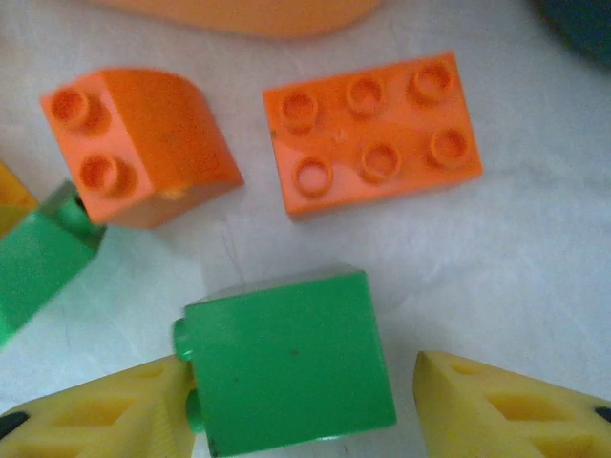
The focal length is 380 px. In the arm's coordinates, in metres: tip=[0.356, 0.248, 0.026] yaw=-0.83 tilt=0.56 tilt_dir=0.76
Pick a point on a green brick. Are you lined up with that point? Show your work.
Green brick: pixel (291, 358)
Going straight down, the gripper lands at: (307, 371)
Gap right in the picture ≈ -0.002 m
Gap up in the picture ≈ 0.008 m
Picture right, in the arm's axes = (cos(yaw), sin(yaw)) = (cos(-0.83), sin(-0.83)) = (0.675, -0.738)
Picture up, in the arm's axes = (-sin(yaw), cos(yaw)) = (0.738, 0.675)
Move = gap right × picture right + gap up × picture up = -0.002 × (0.675, -0.738) + 0.008 × (0.738, 0.675) = (0.005, 0.007) m
Goal = tip + move = (0.356, 0.248) + (0.005, 0.007) = (0.361, 0.255) m
Distance to move = √(0.005² + 0.007²) = 0.009 m
Lined up (within 0.02 m)? 0.009 < 0.02, so yes
